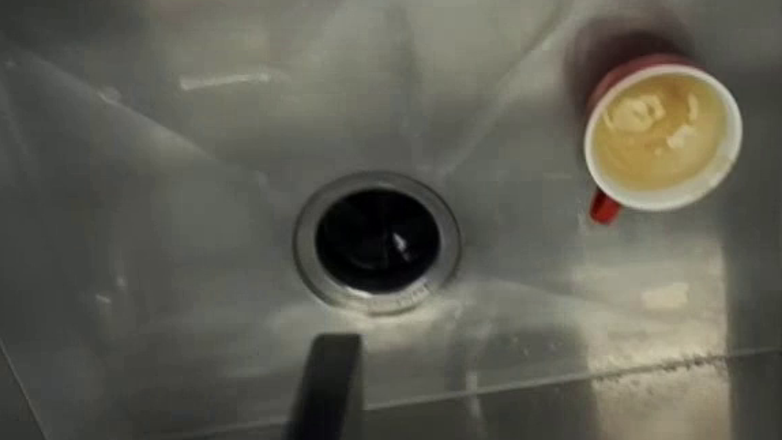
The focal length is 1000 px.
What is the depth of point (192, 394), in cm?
76.4
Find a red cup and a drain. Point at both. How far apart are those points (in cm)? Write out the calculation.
Red cup: pixel (664, 132), depth ~ 62.2 cm
Drain: pixel (376, 243), depth ~ 70.4 cm
Offset in the image plane ~ 19.6 cm
Depth offset = 70.4 - 62.2 = 8.2 cm
Distance = sqrt(offset in the image plane**2 + depth offset**2) = sqrt(19.6**2 + 8.2**2) = 21.2 cm
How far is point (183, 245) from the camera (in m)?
0.699
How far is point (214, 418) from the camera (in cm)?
77.7
